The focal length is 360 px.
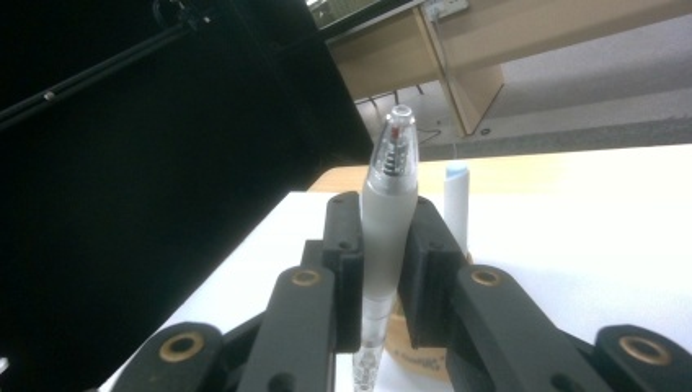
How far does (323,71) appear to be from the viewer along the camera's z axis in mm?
1368

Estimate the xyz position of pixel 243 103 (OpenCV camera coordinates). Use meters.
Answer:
(-0.391, -0.355, 1.364)

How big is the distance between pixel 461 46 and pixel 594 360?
5.750 ft

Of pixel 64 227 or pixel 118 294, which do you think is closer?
pixel 64 227

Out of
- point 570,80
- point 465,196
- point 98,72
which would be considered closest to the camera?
point 465,196

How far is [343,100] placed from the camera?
55.17 inches

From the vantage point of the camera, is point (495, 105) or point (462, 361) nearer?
point (462, 361)

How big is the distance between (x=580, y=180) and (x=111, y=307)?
48.74 inches

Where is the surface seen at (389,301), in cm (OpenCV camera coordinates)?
(1.2, 2.9, 9.7)

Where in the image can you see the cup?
(420,353)

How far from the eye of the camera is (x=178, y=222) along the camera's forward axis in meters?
1.200

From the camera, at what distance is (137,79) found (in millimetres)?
1125

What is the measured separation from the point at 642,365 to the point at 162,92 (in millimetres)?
1348

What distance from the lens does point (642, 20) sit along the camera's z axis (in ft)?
4.093

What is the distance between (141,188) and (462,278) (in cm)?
125.3

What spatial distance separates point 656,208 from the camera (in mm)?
277

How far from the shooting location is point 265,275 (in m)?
0.464

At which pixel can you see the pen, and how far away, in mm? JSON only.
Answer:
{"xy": [389, 203], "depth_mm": 78}

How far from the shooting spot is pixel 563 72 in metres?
1.928
